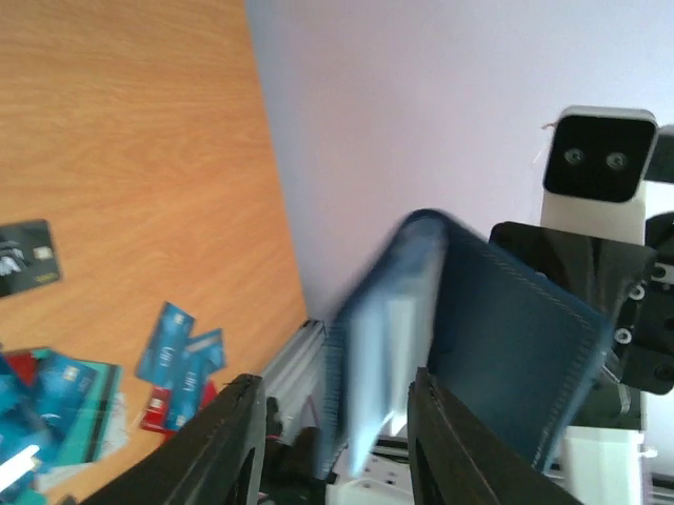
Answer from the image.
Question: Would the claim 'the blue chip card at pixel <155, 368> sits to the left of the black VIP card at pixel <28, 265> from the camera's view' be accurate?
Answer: no

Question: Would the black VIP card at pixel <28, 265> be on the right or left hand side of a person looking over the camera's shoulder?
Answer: left

